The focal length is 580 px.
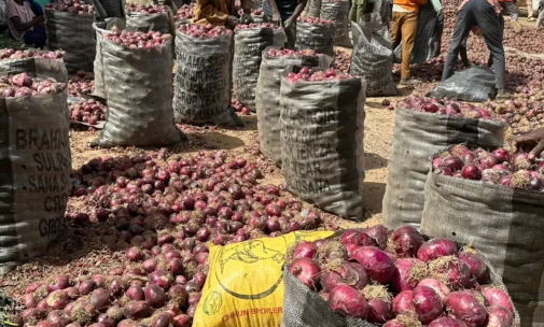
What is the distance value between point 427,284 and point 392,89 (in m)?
7.32

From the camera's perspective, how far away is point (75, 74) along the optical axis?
26.7ft

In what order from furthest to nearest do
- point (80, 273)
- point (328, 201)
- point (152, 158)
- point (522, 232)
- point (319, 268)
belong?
point (152, 158) → point (328, 201) → point (80, 273) → point (522, 232) → point (319, 268)

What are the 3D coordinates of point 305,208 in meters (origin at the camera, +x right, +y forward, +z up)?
(0.26, 4.57, -0.36)

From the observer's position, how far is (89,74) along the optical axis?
8.11 m

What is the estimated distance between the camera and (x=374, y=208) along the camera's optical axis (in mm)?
4847

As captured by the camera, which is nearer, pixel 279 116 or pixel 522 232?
pixel 522 232

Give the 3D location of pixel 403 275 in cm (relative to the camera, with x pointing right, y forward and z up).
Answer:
(42, 183, -36)

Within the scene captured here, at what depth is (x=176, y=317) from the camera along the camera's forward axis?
2803mm

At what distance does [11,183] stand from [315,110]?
214 cm

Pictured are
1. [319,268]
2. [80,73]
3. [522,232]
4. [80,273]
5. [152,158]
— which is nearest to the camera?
[319,268]

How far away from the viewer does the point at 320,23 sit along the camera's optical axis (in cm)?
892

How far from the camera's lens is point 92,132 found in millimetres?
6207

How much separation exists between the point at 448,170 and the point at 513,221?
35cm

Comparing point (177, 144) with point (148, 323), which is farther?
point (177, 144)

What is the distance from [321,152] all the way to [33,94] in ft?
6.79

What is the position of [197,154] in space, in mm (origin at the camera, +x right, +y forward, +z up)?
(-723, 5605, 87)

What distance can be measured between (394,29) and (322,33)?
1.38 m

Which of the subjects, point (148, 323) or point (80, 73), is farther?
point (80, 73)

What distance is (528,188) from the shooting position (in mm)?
2323

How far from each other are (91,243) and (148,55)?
218 centimetres

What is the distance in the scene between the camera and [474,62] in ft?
35.7

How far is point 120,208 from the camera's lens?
4.27m
